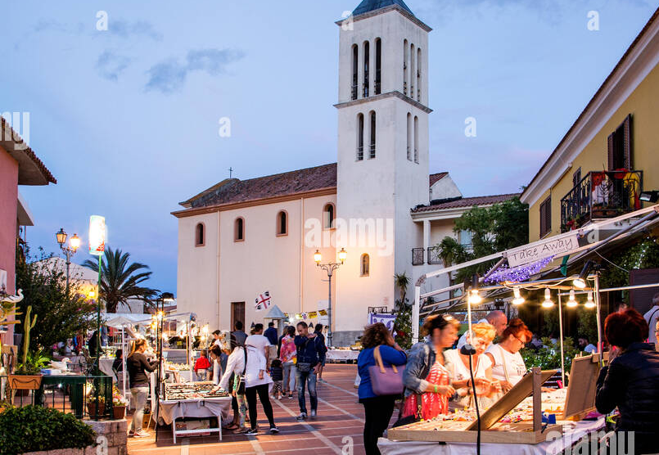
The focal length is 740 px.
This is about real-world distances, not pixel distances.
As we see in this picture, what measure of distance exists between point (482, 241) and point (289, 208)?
14959mm

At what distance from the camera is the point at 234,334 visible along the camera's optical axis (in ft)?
44.3

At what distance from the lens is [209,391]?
11.9 m

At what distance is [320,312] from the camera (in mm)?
43402

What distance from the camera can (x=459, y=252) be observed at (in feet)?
127

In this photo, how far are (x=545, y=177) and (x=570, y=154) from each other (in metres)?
4.52

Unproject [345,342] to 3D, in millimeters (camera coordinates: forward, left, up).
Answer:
(42327, -898, -6591)

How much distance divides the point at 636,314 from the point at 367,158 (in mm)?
38170

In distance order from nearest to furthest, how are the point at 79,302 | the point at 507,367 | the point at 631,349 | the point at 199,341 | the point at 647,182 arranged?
the point at 631,349 → the point at 507,367 → the point at 647,182 → the point at 79,302 → the point at 199,341

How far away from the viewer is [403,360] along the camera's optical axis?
7.99 metres

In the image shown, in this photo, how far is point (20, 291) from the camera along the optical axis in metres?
20.4

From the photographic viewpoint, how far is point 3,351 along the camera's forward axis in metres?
15.6

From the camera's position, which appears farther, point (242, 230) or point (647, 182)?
point (242, 230)

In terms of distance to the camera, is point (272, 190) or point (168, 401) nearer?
point (168, 401)

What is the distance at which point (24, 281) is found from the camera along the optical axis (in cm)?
2145

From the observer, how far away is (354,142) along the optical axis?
43.9 metres

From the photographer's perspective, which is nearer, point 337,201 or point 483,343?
point 483,343

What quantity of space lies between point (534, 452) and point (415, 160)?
40014mm

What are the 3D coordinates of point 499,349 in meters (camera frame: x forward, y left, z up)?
(7.02, -1.63, -1.17)

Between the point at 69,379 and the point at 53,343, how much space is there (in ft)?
42.9

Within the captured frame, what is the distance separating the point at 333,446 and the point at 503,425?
19.2ft

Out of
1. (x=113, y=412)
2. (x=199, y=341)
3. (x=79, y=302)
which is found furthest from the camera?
(x=199, y=341)

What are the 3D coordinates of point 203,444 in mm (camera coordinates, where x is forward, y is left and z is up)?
(10724, 1834, -3165)
